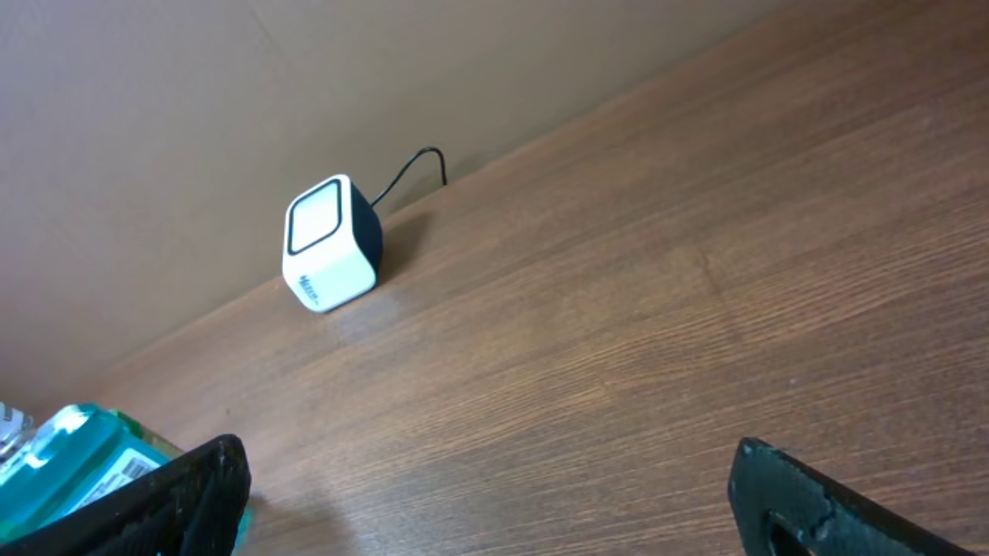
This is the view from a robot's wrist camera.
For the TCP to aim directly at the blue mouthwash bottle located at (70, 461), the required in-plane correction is 24 centimetres left and 14 centimetres down.
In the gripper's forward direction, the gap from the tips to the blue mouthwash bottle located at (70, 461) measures 14 centimetres.
